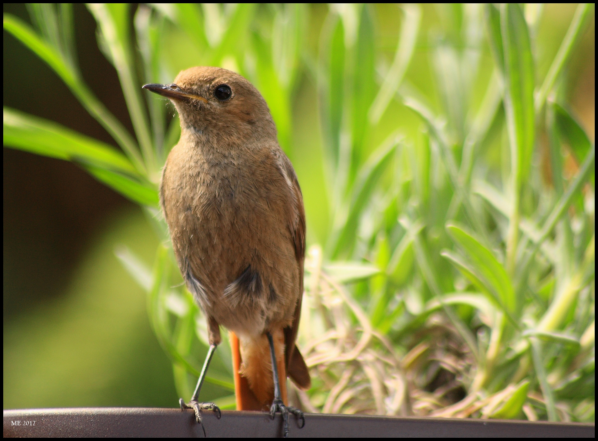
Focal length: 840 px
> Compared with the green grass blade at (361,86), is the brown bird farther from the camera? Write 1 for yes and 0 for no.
0
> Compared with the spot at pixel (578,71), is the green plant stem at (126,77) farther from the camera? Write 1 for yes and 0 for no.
0
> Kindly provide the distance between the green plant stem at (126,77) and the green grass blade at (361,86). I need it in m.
0.095 m
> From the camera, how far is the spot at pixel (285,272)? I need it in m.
0.283 m
